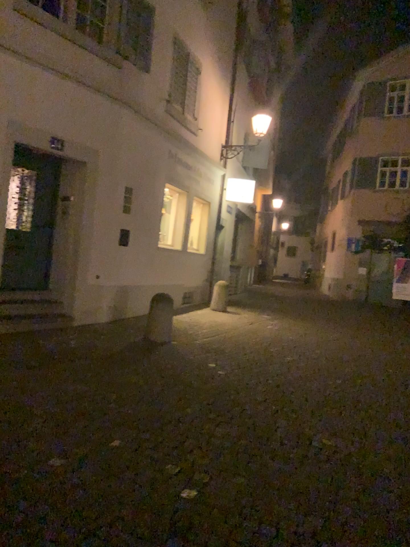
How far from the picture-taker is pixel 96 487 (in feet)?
8.78

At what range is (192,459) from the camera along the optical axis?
319cm

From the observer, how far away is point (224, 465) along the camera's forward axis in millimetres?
3168

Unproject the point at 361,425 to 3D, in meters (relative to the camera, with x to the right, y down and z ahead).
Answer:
(1.48, 1.48, 4.31)

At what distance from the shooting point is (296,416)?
170 inches

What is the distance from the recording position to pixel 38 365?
4.66 metres

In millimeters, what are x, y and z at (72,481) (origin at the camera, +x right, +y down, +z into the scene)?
(-779, 1261, 2707)

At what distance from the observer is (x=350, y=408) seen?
4.74 m

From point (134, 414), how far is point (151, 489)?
109 centimetres

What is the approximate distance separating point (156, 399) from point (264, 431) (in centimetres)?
103

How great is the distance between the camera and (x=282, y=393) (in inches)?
194

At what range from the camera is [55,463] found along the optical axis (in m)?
2.85

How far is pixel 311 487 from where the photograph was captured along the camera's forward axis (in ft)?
10.0

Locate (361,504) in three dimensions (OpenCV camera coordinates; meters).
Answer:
(1.00, 1.51, 2.92)
